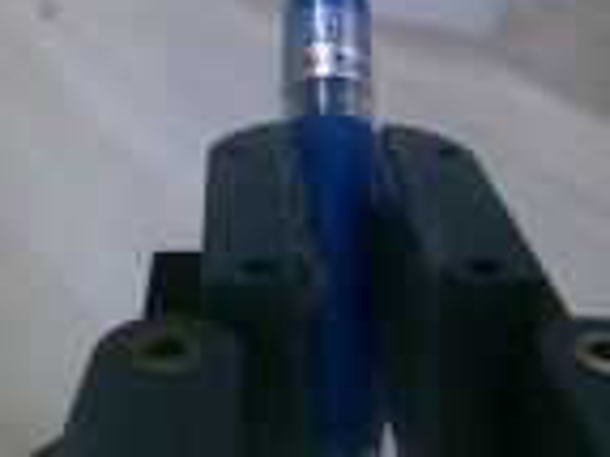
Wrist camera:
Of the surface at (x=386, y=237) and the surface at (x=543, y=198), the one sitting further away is the surface at (x=543, y=198).
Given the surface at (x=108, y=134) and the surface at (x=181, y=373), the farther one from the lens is the surface at (x=108, y=134).
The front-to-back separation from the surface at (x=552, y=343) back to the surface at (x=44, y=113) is 14.9 centimeters.
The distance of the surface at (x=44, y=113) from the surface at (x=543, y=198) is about 11.9 centimeters.
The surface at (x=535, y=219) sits 20.1 centimeters from the camera.
